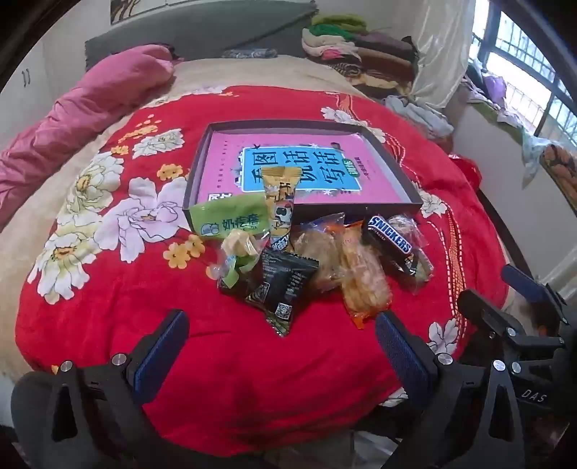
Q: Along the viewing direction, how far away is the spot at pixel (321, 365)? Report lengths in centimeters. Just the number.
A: 16.7
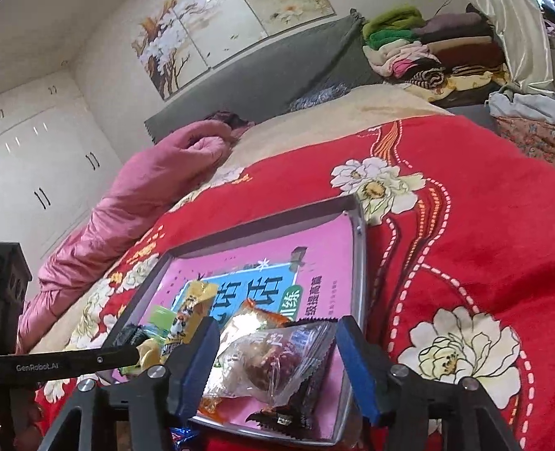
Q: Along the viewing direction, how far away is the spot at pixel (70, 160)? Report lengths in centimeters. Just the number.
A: 199.2
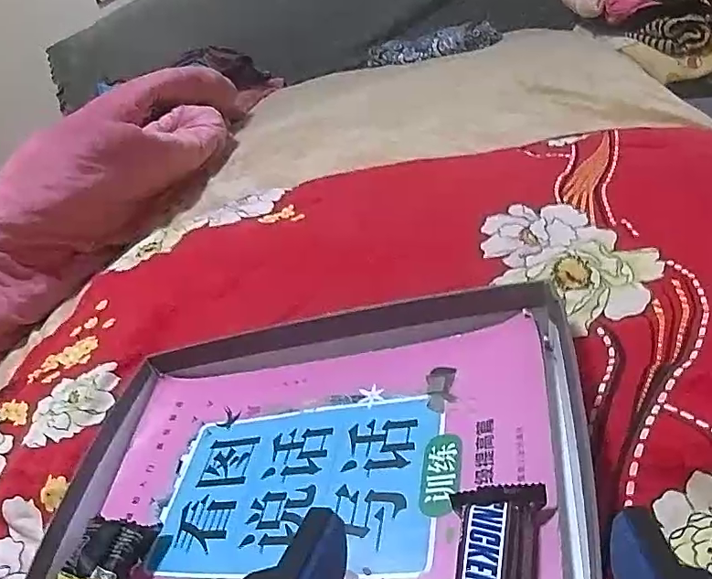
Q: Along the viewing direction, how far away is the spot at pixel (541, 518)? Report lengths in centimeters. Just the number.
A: 21.4
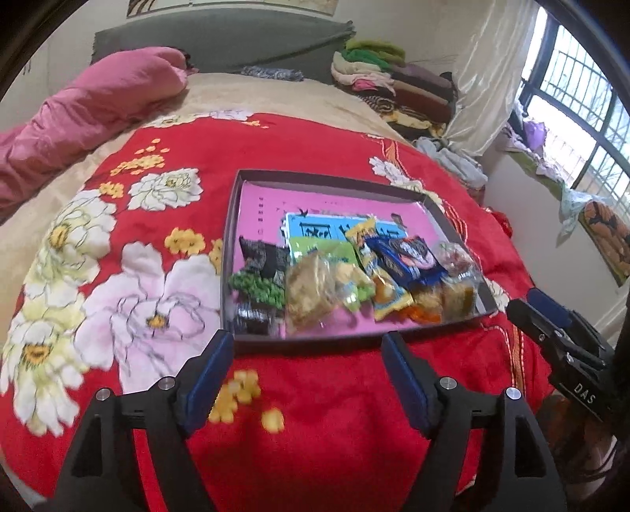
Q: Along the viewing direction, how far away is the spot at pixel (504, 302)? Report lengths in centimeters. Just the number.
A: 28.4
